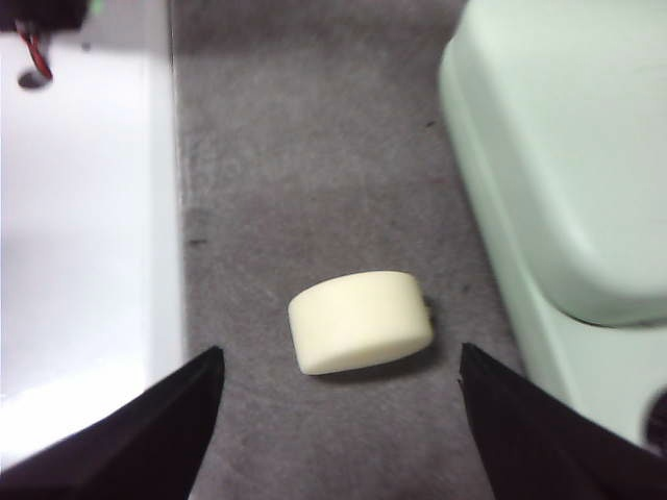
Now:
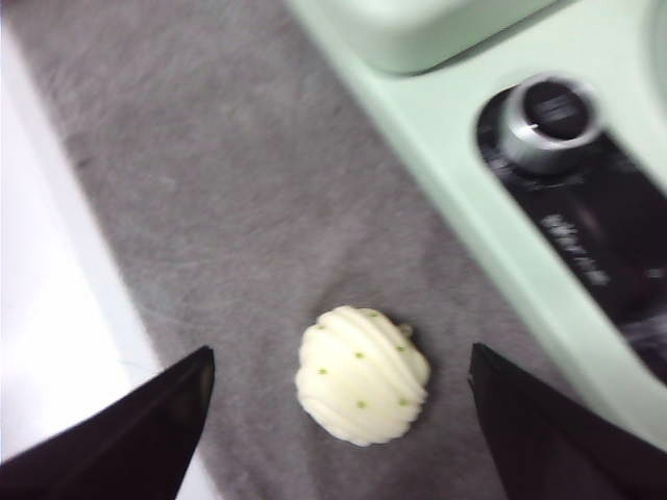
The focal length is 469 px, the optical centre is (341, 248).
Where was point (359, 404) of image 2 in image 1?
out of view
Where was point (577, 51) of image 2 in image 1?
out of view
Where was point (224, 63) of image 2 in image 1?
[368, 194]
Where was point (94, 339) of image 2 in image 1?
hidden
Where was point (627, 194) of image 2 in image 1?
out of view
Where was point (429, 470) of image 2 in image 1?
out of view
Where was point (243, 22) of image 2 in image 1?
[398, 160]
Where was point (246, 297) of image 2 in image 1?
[309, 465]
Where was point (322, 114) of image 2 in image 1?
[449, 286]
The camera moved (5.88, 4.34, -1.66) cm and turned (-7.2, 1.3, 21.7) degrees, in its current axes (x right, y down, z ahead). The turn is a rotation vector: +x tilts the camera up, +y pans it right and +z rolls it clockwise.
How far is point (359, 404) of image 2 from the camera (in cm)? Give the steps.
In image 1: out of view, so can't triangulate
Depth ≈ 18.3 cm
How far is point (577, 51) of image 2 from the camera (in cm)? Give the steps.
In image 1: out of view, so can't triangulate
Depth ≈ 19.9 cm
